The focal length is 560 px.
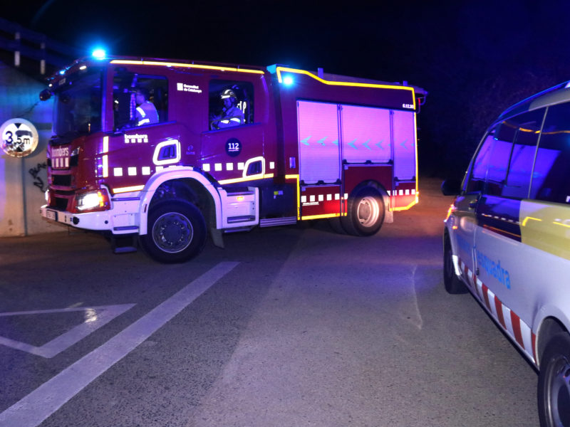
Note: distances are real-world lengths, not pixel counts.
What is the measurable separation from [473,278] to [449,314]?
1066mm

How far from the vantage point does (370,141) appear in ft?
38.1

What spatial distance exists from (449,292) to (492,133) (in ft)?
7.47

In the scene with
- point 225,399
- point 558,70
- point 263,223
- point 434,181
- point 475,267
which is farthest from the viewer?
point 434,181

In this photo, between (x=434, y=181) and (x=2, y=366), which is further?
(x=434, y=181)

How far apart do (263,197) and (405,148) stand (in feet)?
13.9

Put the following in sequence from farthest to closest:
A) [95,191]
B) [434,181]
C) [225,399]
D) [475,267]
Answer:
[434,181] > [95,191] > [475,267] > [225,399]

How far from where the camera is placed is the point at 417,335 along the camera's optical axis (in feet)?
16.8

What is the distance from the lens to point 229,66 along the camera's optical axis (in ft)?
30.3

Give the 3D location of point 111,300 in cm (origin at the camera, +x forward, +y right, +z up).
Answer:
(644, -200, -101)

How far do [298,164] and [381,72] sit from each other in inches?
985

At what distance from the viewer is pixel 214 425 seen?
3.37m

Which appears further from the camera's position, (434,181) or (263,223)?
(434,181)

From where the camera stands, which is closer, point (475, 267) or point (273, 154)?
point (475, 267)

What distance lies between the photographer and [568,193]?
2.84 m

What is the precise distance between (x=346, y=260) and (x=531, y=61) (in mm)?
17594

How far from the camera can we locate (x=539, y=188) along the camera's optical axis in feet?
10.5

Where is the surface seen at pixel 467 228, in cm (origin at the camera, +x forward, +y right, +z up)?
(508, 166, -14)

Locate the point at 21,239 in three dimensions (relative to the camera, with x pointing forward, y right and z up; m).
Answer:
(11.82, -5.58, -0.55)

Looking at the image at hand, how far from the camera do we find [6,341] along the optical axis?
4.97m

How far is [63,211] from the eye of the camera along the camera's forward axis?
8.44 m

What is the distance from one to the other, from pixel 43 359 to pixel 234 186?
5.13 metres

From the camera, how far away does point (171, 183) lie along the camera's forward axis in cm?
871
